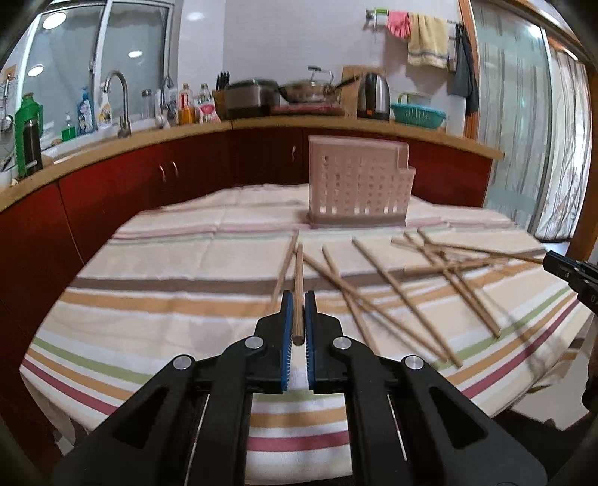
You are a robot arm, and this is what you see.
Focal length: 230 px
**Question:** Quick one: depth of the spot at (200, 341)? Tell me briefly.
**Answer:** Approximately 7.3 inches.

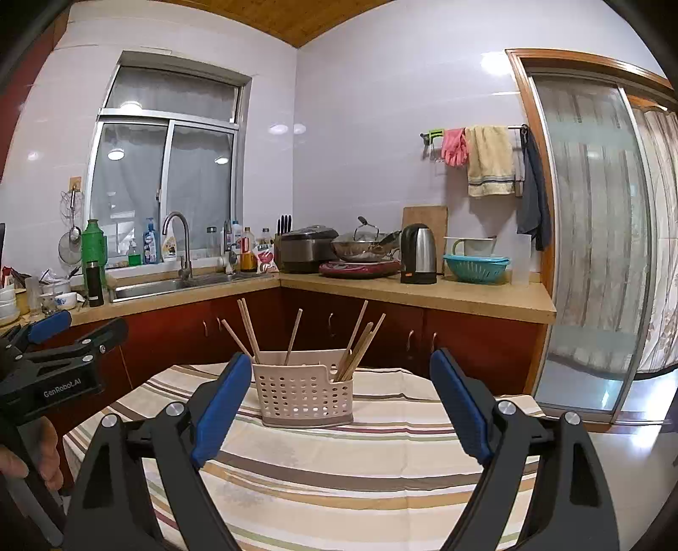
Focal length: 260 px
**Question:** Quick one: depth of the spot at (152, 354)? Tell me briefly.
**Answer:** Approximately 29.7 inches.

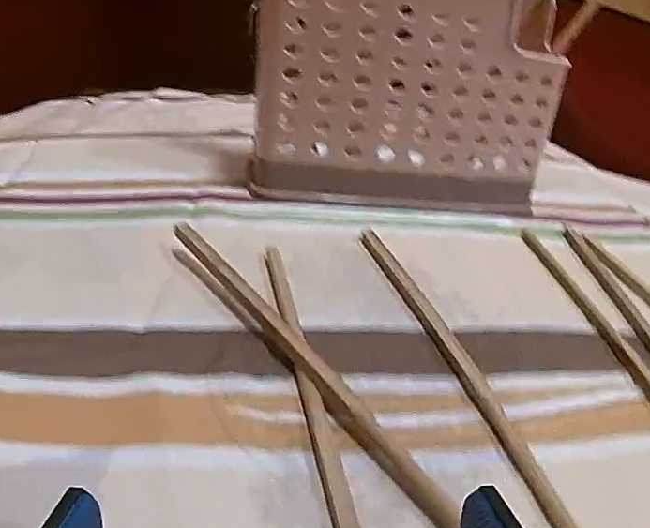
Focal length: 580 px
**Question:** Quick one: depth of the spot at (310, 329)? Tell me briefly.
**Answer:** Approximately 9.2 inches.

